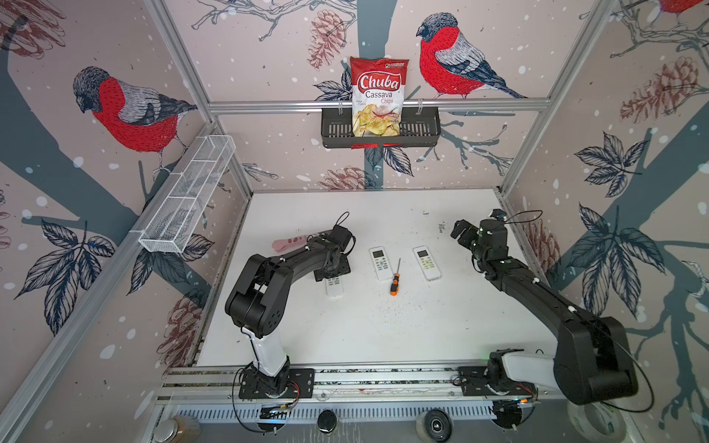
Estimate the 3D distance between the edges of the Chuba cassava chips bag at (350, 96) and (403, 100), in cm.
17.3
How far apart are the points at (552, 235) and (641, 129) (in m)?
0.43
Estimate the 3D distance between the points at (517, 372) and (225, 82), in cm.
118.4
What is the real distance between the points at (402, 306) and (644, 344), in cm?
60.3
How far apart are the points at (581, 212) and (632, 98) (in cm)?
32.6
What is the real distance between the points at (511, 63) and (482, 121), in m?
0.21
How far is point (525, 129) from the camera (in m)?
1.04
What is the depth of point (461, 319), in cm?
86.3
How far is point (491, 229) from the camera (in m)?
0.66
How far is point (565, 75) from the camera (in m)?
0.86
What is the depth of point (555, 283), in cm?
97.6
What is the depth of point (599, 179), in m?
0.76
